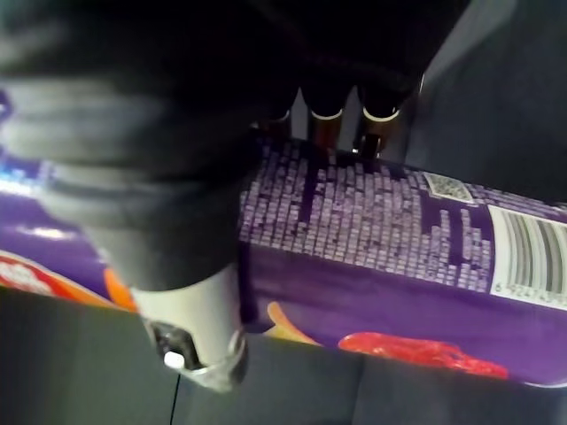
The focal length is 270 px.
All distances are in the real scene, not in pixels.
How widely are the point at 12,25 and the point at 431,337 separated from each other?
116mm

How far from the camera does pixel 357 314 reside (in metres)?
0.08

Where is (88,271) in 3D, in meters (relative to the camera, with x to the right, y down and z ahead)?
(-0.058, 0.015, 0.082)

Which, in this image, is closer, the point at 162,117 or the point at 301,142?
the point at 162,117

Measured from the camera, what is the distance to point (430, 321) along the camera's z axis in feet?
0.27

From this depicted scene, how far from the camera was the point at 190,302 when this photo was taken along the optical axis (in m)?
0.07

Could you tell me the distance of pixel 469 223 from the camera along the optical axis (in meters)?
0.09

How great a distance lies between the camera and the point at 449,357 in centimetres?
8.8

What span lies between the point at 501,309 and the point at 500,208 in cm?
3.5

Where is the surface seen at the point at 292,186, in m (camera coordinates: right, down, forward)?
(0.005, -0.012, 0.085)

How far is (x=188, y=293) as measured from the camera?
0.06 m

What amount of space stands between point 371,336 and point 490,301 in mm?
37

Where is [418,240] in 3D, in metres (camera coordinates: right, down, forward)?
(0.044, 0.005, 0.083)

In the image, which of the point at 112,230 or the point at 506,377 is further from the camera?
the point at 506,377

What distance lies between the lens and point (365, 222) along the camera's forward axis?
83mm

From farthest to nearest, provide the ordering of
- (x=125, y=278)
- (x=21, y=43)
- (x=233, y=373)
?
(x=233, y=373) > (x=125, y=278) > (x=21, y=43)

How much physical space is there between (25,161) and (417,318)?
127 millimetres

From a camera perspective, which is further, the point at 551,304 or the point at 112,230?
the point at 551,304

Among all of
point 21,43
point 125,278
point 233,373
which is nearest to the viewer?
point 21,43

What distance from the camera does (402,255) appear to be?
0.266 ft

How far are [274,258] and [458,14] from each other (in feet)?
0.25

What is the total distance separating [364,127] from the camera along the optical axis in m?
0.12
